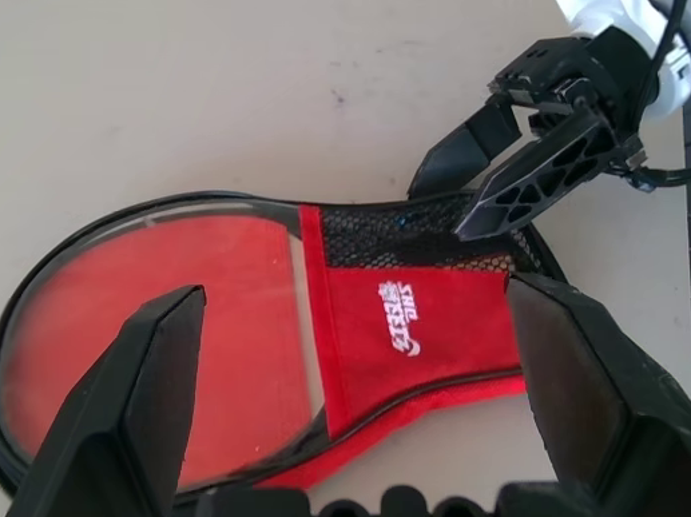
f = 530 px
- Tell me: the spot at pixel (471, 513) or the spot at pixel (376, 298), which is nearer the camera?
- The spot at pixel (471, 513).
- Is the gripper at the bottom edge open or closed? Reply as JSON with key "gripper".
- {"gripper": "open"}
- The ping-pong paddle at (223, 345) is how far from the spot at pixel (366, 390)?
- 7.7 cm.
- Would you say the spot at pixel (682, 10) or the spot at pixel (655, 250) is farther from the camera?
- The spot at pixel (655, 250).
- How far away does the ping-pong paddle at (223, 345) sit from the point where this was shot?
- 26.9 cm.
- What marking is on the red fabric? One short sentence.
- It has white lettering printed on it.
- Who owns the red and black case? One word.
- Unknown
